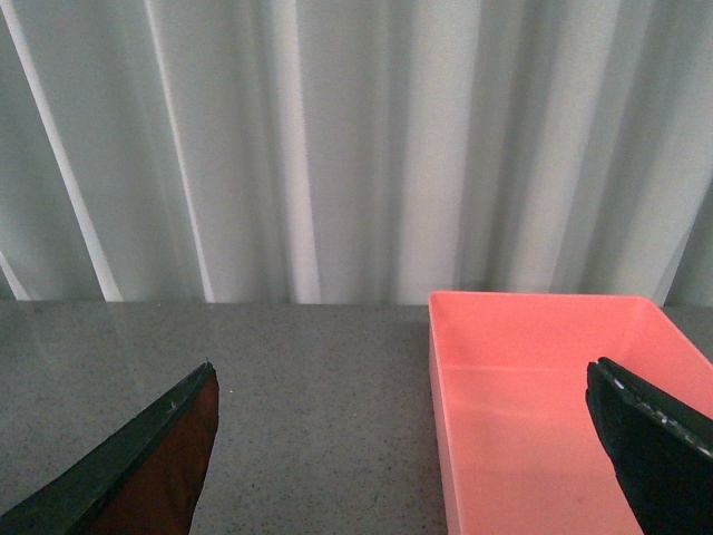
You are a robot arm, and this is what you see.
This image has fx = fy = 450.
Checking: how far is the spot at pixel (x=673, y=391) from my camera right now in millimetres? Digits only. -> 436
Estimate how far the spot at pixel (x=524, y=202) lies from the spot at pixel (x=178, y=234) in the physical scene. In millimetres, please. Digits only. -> 504
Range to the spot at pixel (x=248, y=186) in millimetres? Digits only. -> 623
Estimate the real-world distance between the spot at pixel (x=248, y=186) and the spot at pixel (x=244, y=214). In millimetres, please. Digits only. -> 42
